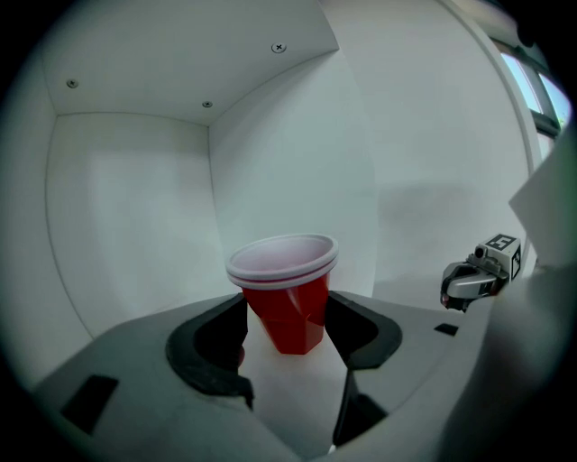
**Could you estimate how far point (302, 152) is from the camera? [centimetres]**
13.4 cm.

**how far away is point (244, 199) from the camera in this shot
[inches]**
The depth is 7.5 in.

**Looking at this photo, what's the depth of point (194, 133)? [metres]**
0.176 m or so.

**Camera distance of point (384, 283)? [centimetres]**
14.6 cm, roughly.

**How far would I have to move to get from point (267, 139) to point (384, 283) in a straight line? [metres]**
Around 0.234 m.

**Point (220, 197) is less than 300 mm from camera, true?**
yes

